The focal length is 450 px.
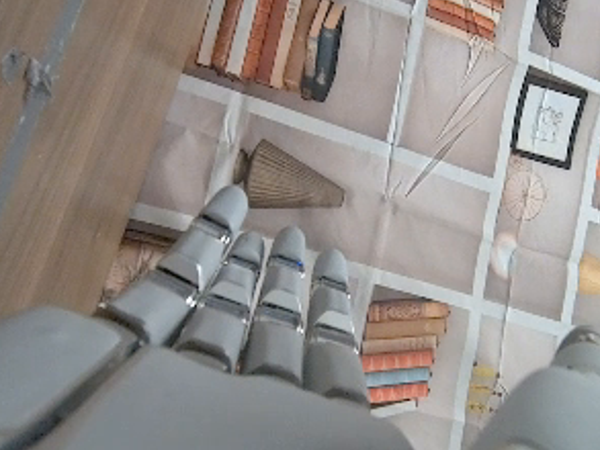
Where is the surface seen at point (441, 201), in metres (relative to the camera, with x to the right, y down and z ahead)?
(0.190, -0.027, 0.596)

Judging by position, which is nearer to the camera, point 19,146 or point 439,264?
point 19,146

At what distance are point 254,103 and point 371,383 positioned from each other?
353 mm

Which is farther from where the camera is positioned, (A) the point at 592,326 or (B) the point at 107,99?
(A) the point at 592,326

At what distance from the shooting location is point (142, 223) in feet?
1.765

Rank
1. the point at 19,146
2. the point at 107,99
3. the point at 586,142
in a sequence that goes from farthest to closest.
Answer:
the point at 586,142, the point at 107,99, the point at 19,146

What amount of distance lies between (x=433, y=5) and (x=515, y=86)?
0.500 ft

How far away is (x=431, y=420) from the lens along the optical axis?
56.4 cm

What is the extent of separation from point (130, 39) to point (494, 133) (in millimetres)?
463

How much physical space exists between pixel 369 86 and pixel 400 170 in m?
0.107

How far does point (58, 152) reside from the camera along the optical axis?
0.322m

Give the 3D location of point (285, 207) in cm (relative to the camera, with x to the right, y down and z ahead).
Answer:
(-1.5, -1.8, 56.5)

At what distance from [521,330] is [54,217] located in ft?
1.835

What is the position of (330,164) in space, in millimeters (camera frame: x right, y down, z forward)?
(42, -68, 580)

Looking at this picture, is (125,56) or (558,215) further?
(558,215)

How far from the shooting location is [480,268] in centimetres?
59.4

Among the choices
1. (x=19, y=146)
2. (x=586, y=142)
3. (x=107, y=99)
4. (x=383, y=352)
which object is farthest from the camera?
(x=586, y=142)

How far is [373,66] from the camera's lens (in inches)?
23.67

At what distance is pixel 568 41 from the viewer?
644 mm

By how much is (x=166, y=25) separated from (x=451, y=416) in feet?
1.748

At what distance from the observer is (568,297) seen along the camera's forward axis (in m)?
0.609

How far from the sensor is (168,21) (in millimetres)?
465

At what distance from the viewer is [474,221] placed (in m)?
0.600
